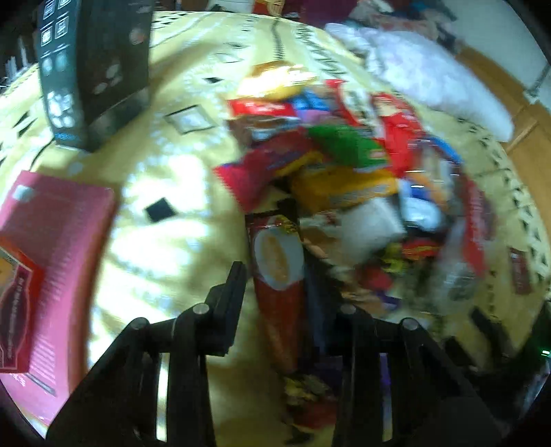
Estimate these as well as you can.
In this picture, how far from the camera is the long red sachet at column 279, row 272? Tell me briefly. About 10.9 centimeters from the camera.
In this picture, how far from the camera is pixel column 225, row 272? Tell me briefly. About 11.8 centimeters from the camera.
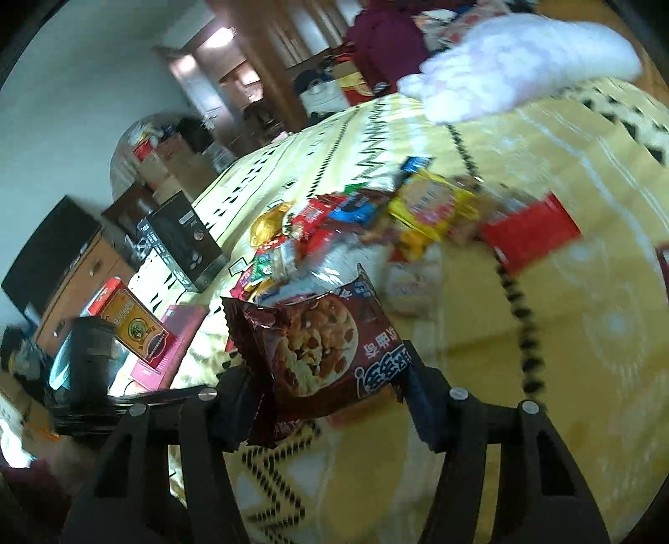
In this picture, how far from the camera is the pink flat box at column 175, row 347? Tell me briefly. About 35.7 centimeters from the camera.
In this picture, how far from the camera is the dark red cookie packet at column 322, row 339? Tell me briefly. About 8.9 centimeters from the camera.
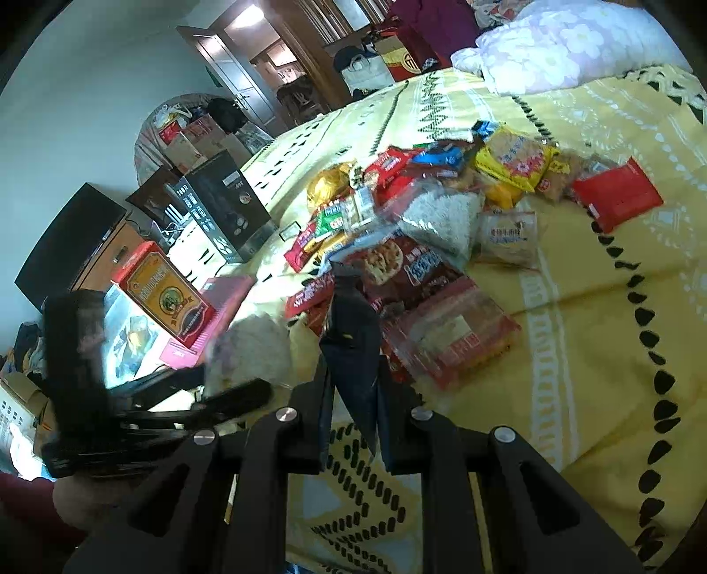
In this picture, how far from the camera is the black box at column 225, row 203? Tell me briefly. About 39.6 centimeters from the camera.
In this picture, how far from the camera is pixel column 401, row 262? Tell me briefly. About 20.1 centimeters from the camera.
